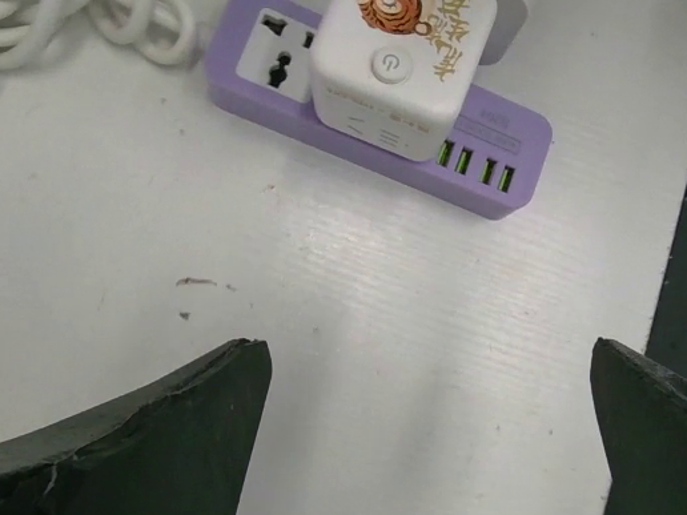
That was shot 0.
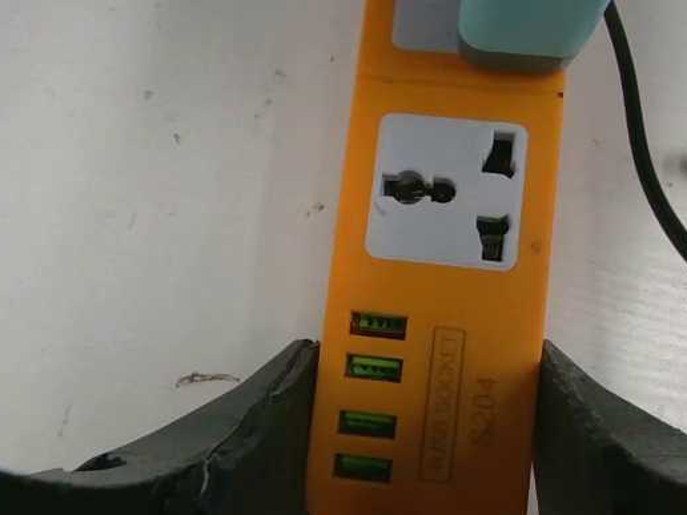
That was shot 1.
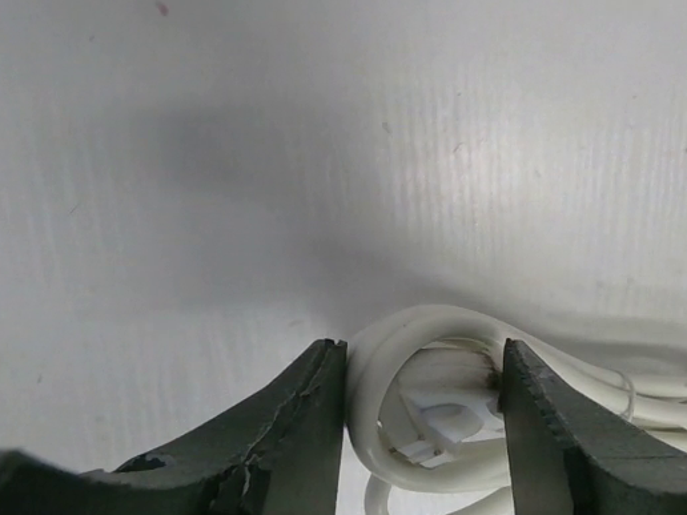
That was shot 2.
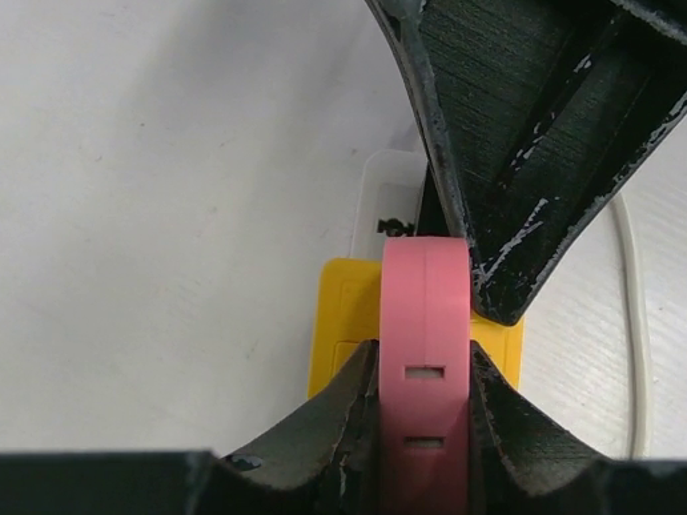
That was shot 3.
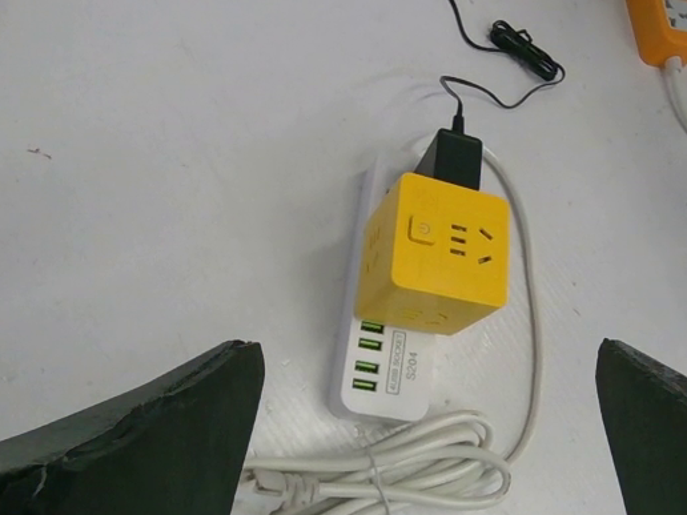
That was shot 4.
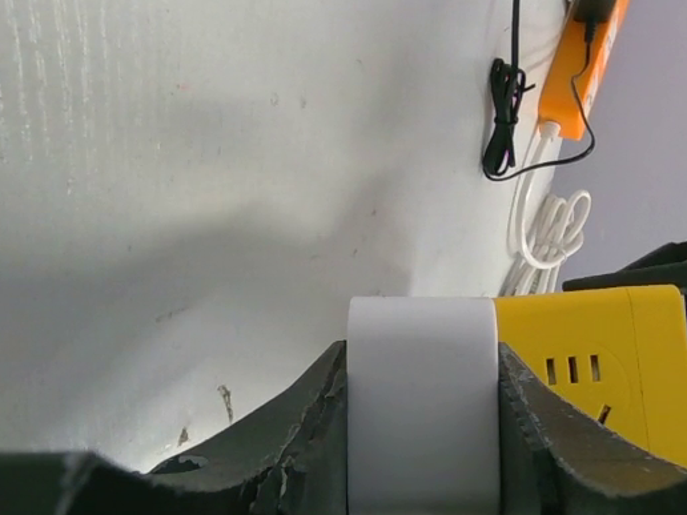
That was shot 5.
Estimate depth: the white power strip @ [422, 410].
4.5 inches
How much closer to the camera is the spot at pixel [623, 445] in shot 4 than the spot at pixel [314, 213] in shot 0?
7.7 inches
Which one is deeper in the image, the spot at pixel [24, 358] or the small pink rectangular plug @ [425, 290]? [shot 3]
the spot at pixel [24, 358]
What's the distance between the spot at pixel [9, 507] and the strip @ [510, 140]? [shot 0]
10.1 inches
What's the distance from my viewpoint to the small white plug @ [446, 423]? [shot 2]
6.3 inches
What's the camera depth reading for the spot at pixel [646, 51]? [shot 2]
7.4 inches
